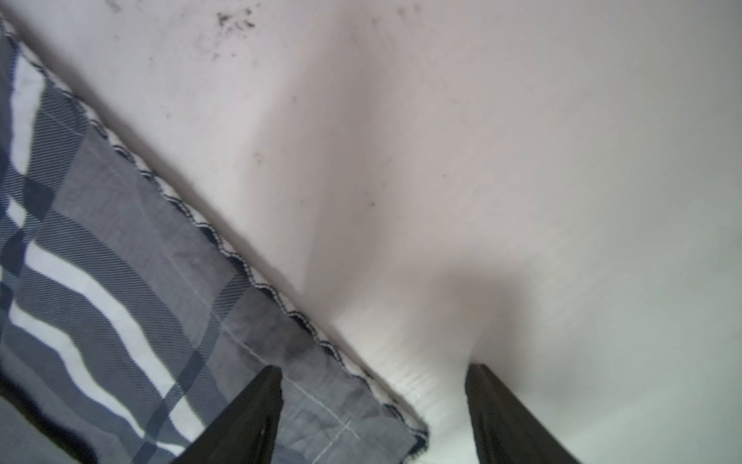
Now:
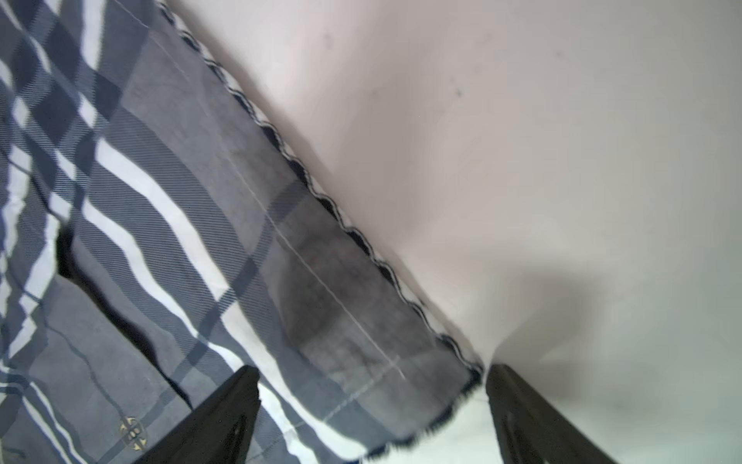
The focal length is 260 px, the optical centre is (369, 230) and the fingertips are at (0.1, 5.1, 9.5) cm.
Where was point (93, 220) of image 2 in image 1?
[22, 323]
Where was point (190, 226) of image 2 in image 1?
[132, 321]
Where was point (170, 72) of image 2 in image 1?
[106, 177]
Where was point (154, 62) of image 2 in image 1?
[88, 168]
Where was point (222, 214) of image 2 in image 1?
[166, 307]
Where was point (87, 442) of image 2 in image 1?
out of view
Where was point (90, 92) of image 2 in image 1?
[19, 195]
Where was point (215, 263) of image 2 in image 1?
[159, 358]
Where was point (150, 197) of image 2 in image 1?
[88, 295]
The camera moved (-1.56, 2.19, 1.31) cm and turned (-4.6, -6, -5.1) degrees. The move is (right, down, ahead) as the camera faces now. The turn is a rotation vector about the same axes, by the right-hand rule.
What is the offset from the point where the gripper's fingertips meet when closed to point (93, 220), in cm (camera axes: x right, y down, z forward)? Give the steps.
In image 1: (22, 323)
Lens distortion: small, but non-square pixels can throw off triangulation
Depth by eye ≈ 13.7 cm
Right of the camera = (x - centre x) × depth / focal length = (93 - 369) × 13.7 / 260 = -14.5 cm
Down from the camera = (y - centre y) × depth / focal length = (220 - 230) × 13.7 / 260 = -0.5 cm
Offset = (right, down, depth) - fingertips = (-14.5, -0.5, 13.7) - (0.1, 5.1, 9.5) = (-14.6, -5.6, 4.2) cm
Would closing now pinch that exact spot? no
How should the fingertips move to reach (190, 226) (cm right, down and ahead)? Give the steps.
In image 1: (132, 321)
Lens distortion: small, but non-square pixels can throw off triangulation
Depth by eye ≈ 11.6 cm
Right of the camera = (x - centre x) × depth / focal length = (190 - 369) × 11.6 / 260 = -8.0 cm
Down from the camera = (y - centre y) × depth / focal length = (226 - 230) × 11.6 / 260 = -0.2 cm
Offset = (right, down, depth) - fingertips = (-8.0, -0.2, 11.6) - (0.1, 5.1, 9.5) = (-8.1, -5.3, 2.1) cm
Would closing now pinch that exact spot? no
